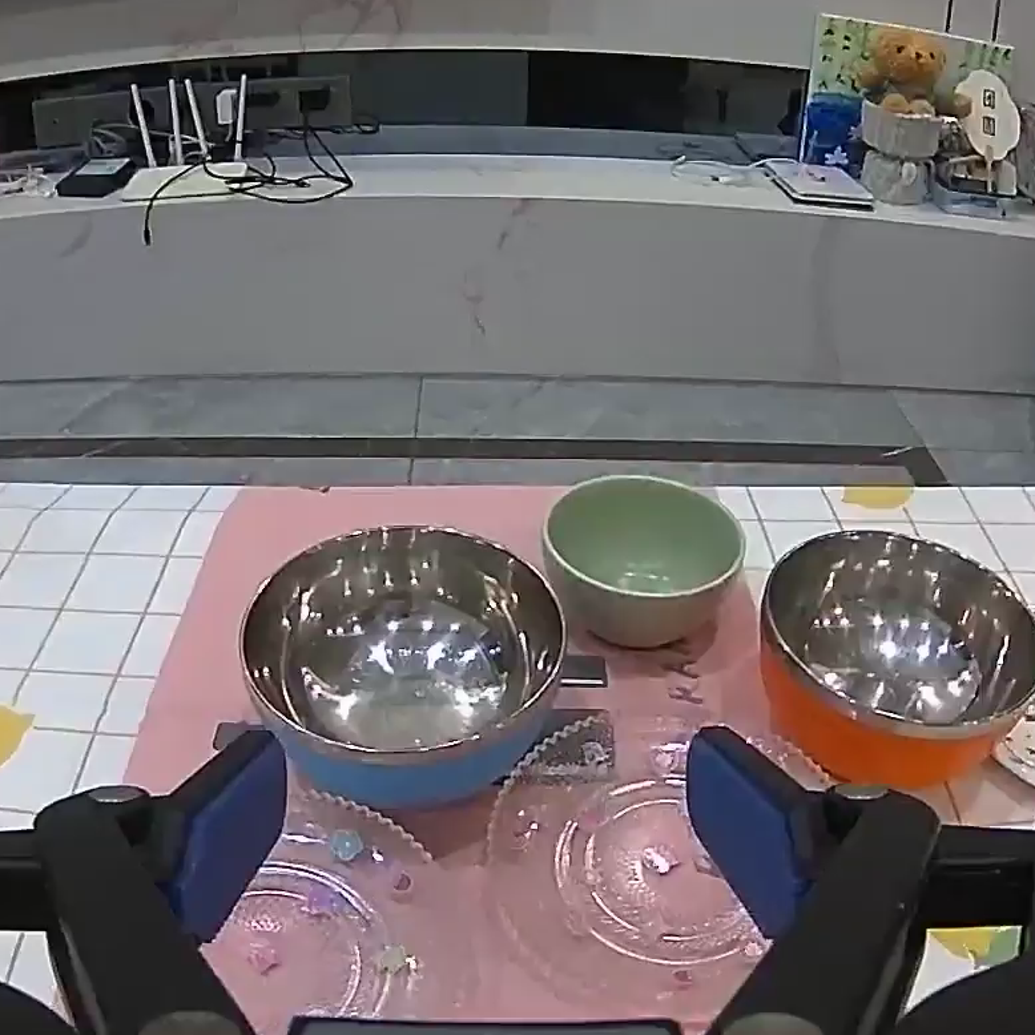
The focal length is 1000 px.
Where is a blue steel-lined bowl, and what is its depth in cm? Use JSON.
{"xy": [403, 663], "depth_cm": 41.0}
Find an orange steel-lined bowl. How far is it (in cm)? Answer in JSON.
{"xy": [899, 656], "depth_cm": 41.3}
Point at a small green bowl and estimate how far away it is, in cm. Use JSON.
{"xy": [643, 559], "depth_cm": 50.0}
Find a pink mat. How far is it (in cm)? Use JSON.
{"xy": [188, 663], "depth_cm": 46.3}
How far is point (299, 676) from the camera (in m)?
0.391
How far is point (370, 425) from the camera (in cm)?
145.0
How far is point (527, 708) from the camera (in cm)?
34.9
